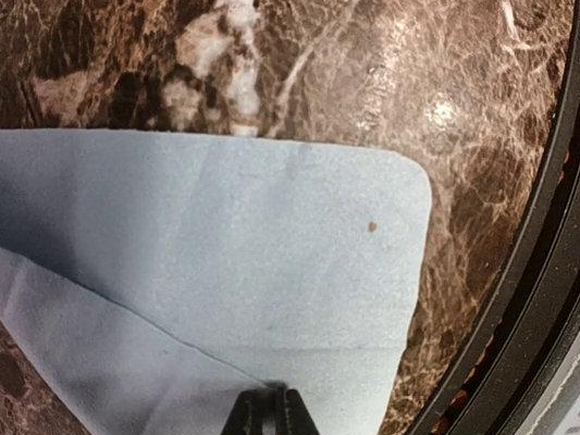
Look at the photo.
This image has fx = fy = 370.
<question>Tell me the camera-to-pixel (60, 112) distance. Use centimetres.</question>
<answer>7.1</answer>
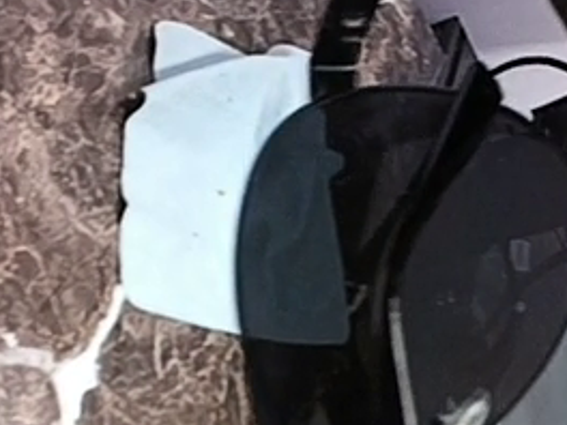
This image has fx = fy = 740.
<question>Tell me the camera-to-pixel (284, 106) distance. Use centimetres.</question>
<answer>29.7</answer>
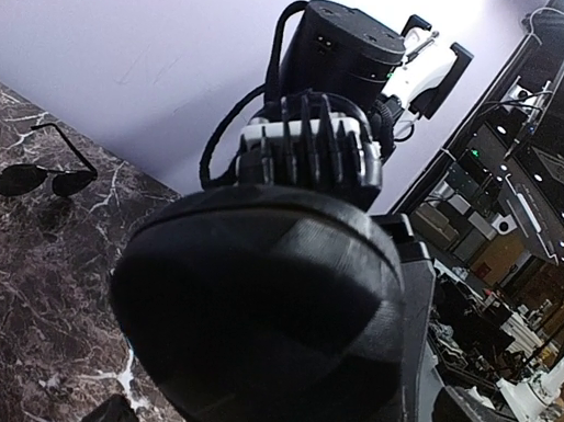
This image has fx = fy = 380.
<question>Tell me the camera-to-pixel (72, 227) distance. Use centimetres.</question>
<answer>39.3</answer>
